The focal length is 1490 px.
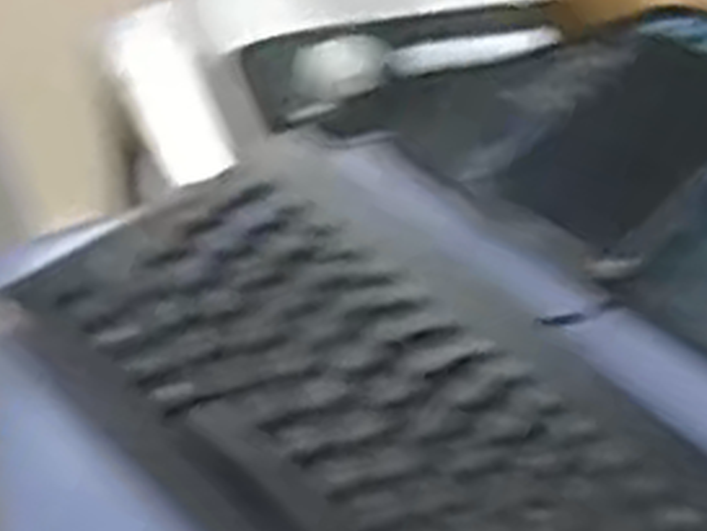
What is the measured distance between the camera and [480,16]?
1.110 meters

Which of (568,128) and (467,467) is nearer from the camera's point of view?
(467,467)

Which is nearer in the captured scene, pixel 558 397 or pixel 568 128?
pixel 558 397

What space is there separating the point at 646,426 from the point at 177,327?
16.8 cm

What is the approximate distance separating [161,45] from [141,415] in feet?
2.322

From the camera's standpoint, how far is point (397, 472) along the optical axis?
19.22 inches

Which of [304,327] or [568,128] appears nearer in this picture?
[304,327]

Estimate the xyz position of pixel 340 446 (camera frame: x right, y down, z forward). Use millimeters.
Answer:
(-4, 60, 494)

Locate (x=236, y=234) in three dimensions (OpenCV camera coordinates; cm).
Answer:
(-4.4, -1.2, 56.1)

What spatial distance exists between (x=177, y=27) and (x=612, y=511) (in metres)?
0.771

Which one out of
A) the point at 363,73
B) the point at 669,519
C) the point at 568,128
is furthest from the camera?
the point at 363,73

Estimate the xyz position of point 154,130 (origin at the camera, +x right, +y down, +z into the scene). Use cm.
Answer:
(-15.6, -10.5, 117.5)

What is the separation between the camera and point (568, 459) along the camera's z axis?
0.493 meters

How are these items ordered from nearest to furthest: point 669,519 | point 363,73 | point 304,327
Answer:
point 669,519 → point 304,327 → point 363,73

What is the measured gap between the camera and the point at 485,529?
1.557 ft

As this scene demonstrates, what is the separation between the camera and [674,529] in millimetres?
475

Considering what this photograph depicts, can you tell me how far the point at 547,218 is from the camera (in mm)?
613

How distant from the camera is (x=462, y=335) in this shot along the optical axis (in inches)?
20.59

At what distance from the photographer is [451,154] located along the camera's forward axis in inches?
25.40

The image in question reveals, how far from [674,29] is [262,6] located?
1.566 ft

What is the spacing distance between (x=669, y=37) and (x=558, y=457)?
0.928 feet

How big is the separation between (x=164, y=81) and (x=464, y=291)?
677 millimetres

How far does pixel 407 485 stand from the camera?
19.11 inches
